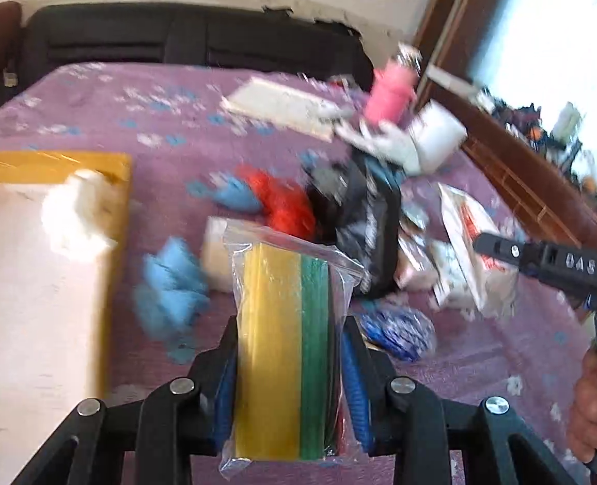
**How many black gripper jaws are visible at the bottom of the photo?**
Two

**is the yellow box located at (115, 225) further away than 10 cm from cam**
Yes.

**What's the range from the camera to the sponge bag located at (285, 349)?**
10.0 cm.

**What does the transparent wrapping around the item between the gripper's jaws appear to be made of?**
Clear plastic

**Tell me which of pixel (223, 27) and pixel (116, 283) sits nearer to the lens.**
Pixel (116, 283).

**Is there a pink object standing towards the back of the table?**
Yes, a pink object stands towards the back of the table.

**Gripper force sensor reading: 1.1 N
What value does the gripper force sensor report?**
The gripper force sensor reports 1.1 N.

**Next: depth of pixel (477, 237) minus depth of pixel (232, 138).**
-18.8 cm.

